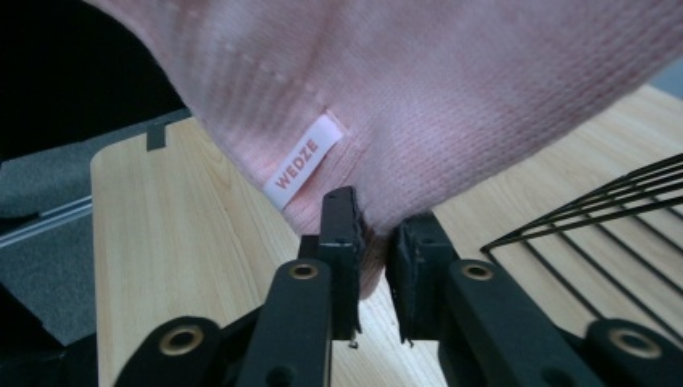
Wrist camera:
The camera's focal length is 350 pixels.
The range from the camera to the beanie is 91 mm.
The range from the camera to the white WEDZE label is 143 mm.
For the white WEDZE label, the width is 12 mm.
In the real scene, the white WEDZE label at pixel column 303, row 162 and the beanie at pixel column 450, row 97 are separated by 69 mm, point to point.
